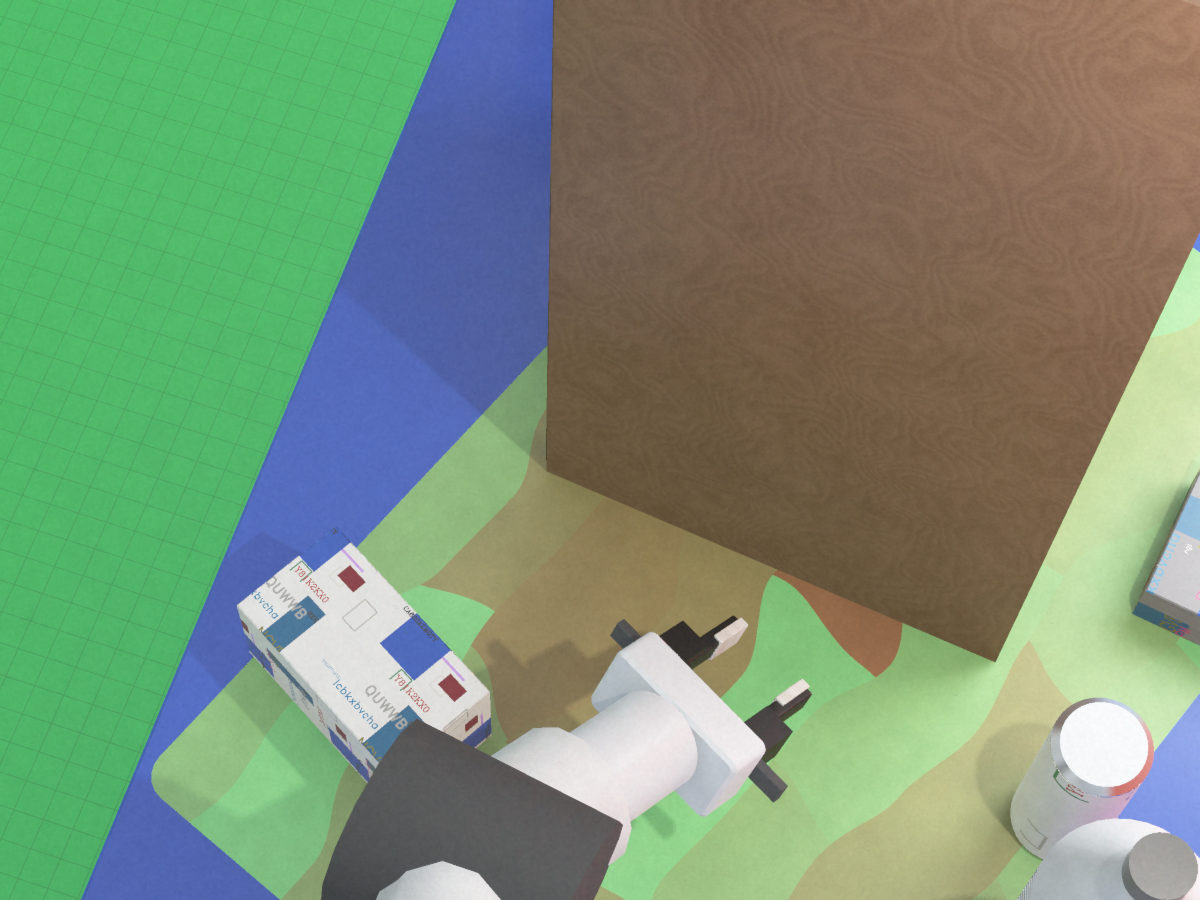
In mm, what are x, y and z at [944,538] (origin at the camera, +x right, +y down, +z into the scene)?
(181, 47, 1411)

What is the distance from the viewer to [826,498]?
1431mm

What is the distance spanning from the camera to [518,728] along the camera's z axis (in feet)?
4.928

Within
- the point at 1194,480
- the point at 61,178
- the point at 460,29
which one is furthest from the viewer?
the point at 61,178

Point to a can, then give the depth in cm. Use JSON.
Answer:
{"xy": [1081, 772], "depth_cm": 136.0}

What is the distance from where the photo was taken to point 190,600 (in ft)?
7.804

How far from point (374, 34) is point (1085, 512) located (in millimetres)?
1255

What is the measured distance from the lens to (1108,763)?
4.468ft

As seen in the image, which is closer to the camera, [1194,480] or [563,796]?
[563,796]

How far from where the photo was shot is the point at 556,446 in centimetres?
152.8

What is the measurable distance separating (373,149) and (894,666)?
3.905 ft

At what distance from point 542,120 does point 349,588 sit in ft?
1.197

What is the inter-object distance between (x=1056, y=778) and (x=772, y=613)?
22.3cm

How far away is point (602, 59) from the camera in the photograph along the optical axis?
1143 millimetres

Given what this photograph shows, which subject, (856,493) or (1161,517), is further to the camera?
(1161,517)

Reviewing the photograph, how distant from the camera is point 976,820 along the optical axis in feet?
4.878

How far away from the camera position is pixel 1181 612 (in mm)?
1506

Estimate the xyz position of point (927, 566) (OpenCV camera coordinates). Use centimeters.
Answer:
(17.7, 6.3, 145.1)
